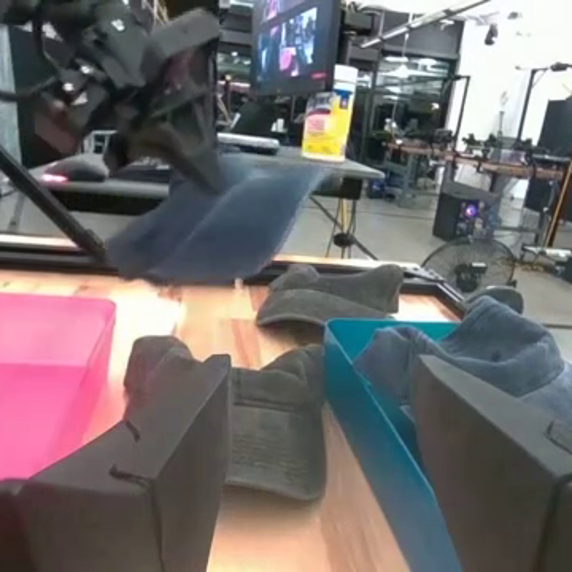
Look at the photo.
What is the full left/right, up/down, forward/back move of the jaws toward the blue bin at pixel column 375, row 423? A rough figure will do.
Right 6 cm, down 15 cm, forward 20 cm.
